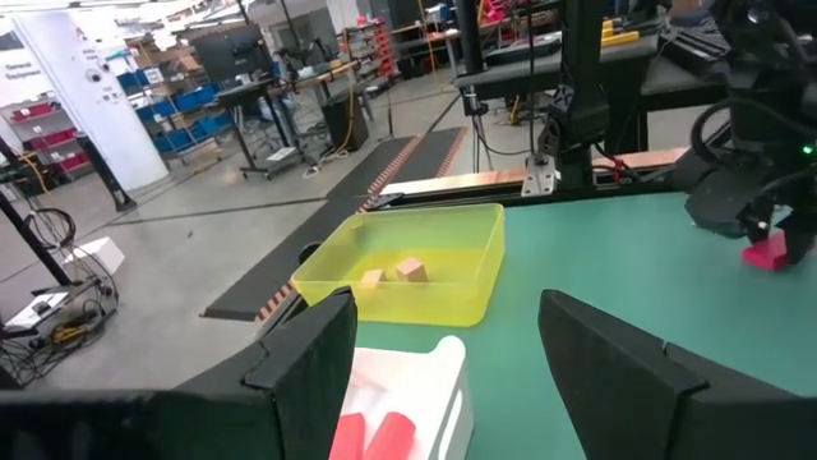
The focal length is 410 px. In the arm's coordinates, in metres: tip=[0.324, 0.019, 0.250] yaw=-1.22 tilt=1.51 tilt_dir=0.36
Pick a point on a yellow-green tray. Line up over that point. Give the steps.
Yellow-green tray: pixel (421, 288)
Going straight down, the gripper lands: below the picture
Gap right in the picture ≈ -0.039 m
Gap up in the picture ≈ 0.308 m
Picture right, in the arm's axes = (cos(yaw), sin(yaw)) = (cos(-1.22), sin(-1.22)) = (0.344, -0.939)
Picture up, in the arm's axes = (-sin(yaw), cos(yaw)) = (0.939, 0.344)
Move = gap right × picture right + gap up × picture up = -0.039 × (0.344, -0.939) + 0.308 × (0.939, 0.344) = (0.276, 0.143) m
Goal = tip + move = (0.324, 0.019) + (0.276, 0.143) = (0.600, 0.162) m
Length of the move = √(0.276² + 0.143²) = 0.311 m
Already lined up (within 0.02 m)? 0.311 ≥ 0.02, so no
